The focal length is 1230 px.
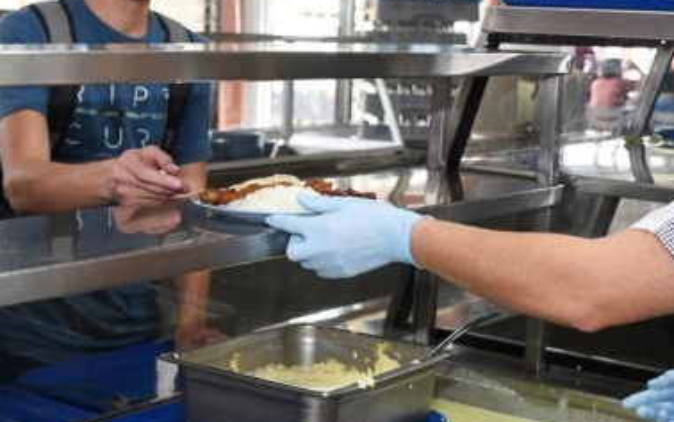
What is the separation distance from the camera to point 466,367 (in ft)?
7.50

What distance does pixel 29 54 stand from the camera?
4.15 feet

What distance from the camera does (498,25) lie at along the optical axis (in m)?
2.31

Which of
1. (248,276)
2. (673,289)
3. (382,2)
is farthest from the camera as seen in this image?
(382,2)

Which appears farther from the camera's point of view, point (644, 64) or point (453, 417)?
point (644, 64)

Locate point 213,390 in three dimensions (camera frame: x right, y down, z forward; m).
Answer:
(-0.17, 0.25, 1.67)

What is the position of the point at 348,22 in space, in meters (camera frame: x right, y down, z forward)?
(0.08, -1.27, 8.25)

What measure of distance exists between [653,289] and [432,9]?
460 centimetres

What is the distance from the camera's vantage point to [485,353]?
2.44 m

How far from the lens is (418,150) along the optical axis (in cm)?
570

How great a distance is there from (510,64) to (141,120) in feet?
2.26

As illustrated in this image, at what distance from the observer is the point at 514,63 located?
2064 millimetres

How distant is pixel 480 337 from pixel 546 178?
1.19 feet

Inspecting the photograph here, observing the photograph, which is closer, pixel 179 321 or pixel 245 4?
pixel 179 321

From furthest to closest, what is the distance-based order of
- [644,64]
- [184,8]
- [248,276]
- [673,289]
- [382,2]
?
[184,8], [382,2], [644,64], [248,276], [673,289]

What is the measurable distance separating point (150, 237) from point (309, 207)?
0.21 metres

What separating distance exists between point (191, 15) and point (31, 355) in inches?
214

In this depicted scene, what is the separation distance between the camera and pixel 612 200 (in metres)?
2.40

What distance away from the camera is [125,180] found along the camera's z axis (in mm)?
1778

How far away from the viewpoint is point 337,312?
2435mm

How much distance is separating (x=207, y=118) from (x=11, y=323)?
62 cm

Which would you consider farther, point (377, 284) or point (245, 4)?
point (245, 4)

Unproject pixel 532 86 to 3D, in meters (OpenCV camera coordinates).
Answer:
(0.43, -0.27, 2.71)
